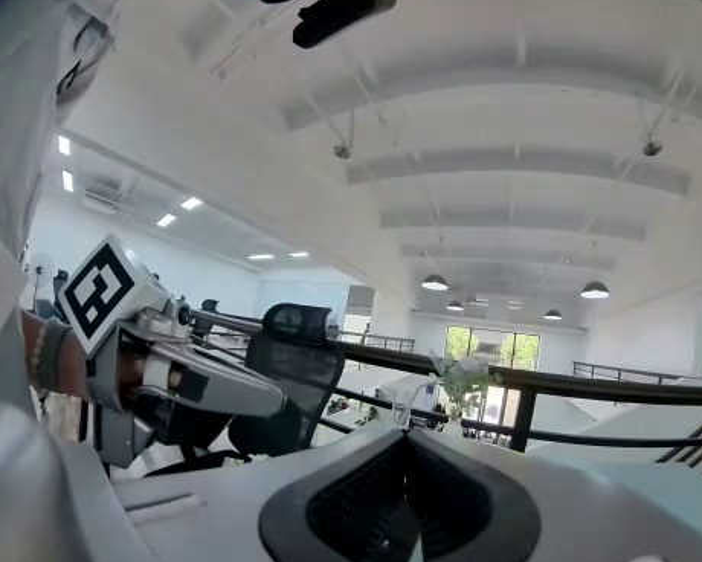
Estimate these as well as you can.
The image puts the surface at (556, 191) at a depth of two hundred seventy centimetres.
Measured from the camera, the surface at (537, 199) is three hundred six centimetres away.
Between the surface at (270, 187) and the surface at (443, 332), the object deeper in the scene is the surface at (443, 332).
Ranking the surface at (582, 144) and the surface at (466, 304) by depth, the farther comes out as the surface at (466, 304).
